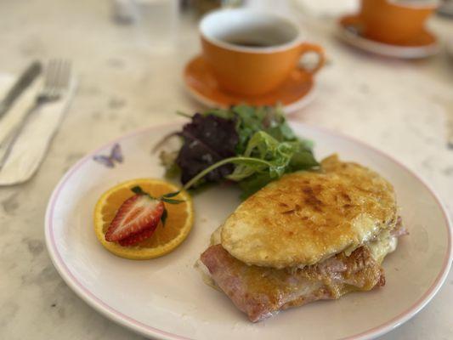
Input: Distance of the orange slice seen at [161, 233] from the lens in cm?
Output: 46 centimeters
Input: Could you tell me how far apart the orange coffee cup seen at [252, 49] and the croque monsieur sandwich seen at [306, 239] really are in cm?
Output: 24 centimeters
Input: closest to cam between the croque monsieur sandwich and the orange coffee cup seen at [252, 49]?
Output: The croque monsieur sandwich
